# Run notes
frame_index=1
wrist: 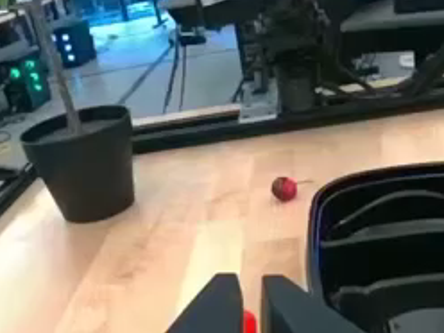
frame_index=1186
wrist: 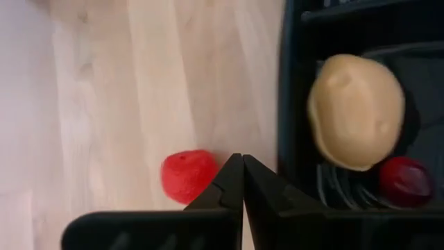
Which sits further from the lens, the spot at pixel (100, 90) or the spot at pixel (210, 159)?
The spot at pixel (100, 90).
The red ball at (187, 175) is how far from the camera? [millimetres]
The red ball at (187, 175) sits about 134 millimetres away.
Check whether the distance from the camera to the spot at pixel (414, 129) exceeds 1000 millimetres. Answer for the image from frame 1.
no
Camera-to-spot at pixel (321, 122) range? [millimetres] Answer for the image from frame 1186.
It's 107 millimetres away.
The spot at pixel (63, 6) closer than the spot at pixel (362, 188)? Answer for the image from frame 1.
no
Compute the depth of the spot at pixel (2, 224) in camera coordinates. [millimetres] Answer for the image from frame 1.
The depth is 647 millimetres.
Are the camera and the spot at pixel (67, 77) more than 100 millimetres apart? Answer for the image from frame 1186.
yes
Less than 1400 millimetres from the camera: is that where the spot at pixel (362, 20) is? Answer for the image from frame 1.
yes
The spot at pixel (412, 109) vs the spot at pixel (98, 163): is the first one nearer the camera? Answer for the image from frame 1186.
yes
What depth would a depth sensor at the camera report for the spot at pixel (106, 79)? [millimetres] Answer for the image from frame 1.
It's 4890 millimetres away.
